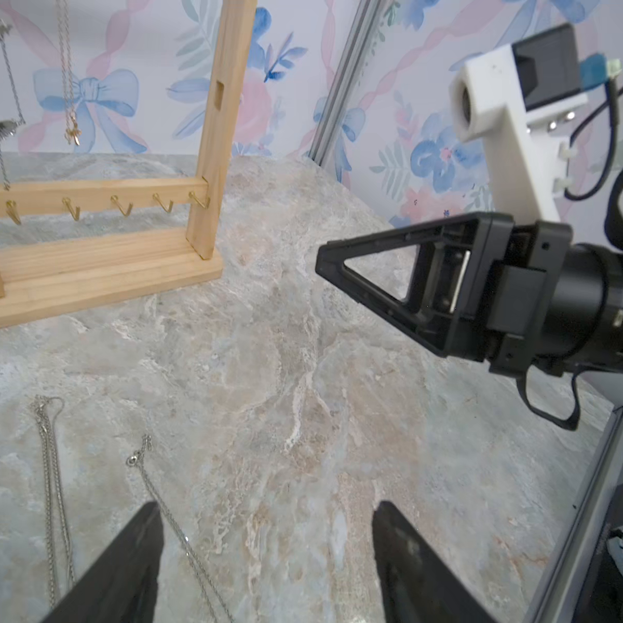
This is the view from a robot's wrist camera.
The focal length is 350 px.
To line the gripper up with the jewelry display stand at (19, 284), it needs to move 22.7 cm left.
Relative to the camera, the jewelry display stand at (19, 284) sits at a depth of 31.6 cm.
